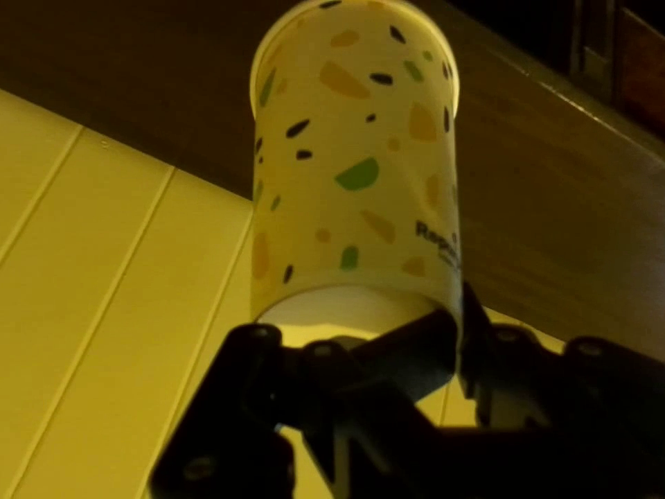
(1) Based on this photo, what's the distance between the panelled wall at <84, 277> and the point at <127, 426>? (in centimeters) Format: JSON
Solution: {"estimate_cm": 12.7}
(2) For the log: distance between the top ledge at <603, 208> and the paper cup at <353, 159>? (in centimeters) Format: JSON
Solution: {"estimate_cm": 27.7}
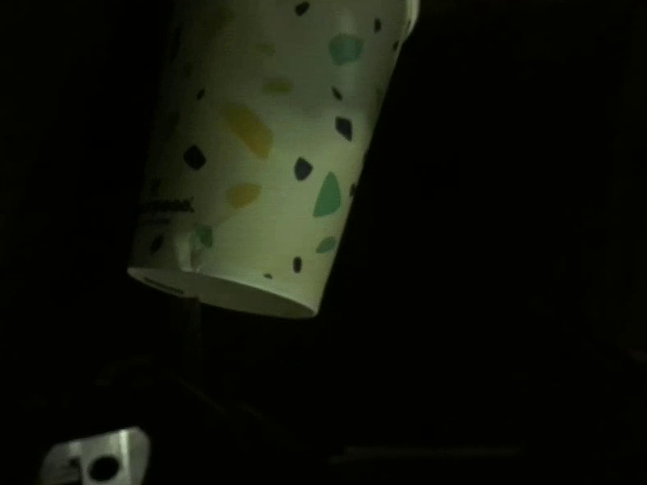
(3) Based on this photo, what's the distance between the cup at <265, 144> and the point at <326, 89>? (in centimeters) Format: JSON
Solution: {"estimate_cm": 2.4}
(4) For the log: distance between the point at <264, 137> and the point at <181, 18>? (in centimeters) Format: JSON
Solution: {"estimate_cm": 4.8}
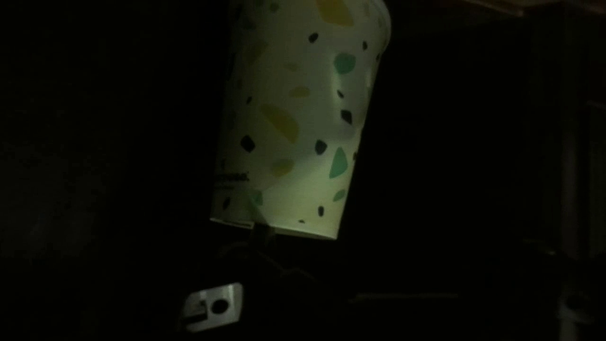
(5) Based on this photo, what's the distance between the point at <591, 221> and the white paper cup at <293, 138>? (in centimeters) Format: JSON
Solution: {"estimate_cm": 11.8}
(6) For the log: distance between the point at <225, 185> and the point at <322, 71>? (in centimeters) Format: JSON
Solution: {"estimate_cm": 6.4}
